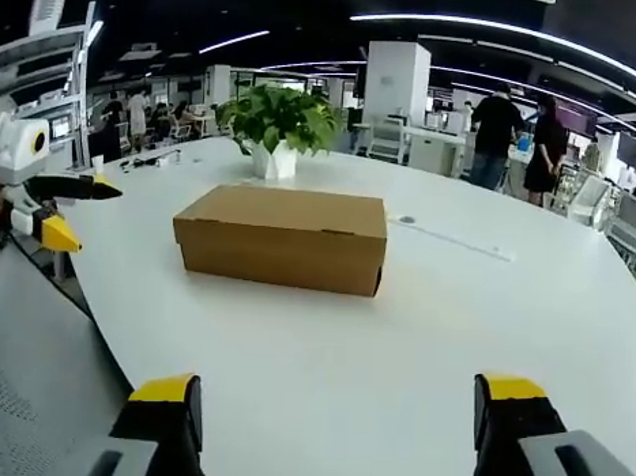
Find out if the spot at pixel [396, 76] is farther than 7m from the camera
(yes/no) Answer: No.
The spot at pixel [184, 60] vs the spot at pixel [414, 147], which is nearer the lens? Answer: The spot at pixel [414, 147].
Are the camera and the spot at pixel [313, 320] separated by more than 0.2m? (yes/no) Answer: Yes.
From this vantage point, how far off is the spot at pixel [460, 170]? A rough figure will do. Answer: 2.9m.
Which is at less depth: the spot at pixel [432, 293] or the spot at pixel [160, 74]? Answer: The spot at pixel [432, 293].
